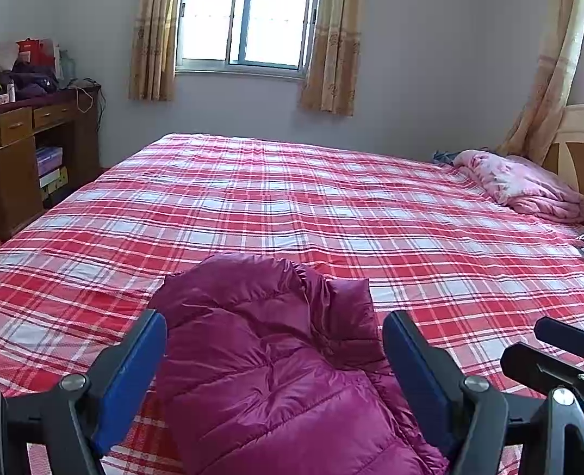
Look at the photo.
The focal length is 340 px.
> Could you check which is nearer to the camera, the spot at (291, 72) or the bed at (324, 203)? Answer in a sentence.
Depth-wise, of the spot at (291, 72) and the bed at (324, 203), the nearer is the bed at (324, 203).
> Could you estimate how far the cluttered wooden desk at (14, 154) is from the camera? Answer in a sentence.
Along the camera's viewing axis, the cluttered wooden desk at (14, 154) is 49.0in out.
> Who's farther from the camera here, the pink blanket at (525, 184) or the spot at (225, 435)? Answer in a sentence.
Of the pink blanket at (525, 184) and the spot at (225, 435), the more distant from the viewpoint is the pink blanket at (525, 184).
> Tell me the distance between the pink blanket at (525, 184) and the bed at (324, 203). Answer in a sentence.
The straight-line distance between the pink blanket at (525, 184) and the bed at (324, 203) is 34.4in.
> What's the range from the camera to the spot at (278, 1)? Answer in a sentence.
In this image, the depth of the spot at (278, 1) is roughly 77.1in.
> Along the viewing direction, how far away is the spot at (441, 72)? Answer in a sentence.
The camera is separated from the spot at (441, 72) by 81.6in.
